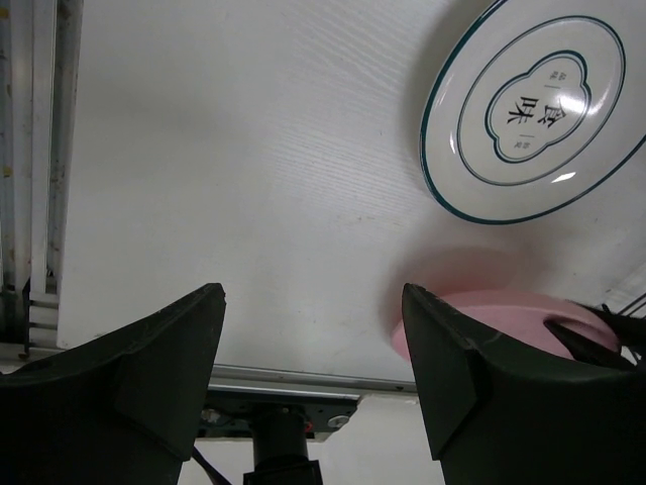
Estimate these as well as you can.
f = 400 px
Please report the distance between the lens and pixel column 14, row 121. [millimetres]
256

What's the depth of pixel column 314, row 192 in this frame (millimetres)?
285

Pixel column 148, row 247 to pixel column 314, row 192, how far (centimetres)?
12.9

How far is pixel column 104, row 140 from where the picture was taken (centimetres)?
23.5

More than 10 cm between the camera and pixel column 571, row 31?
yes

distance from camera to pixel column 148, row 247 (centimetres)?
29.2

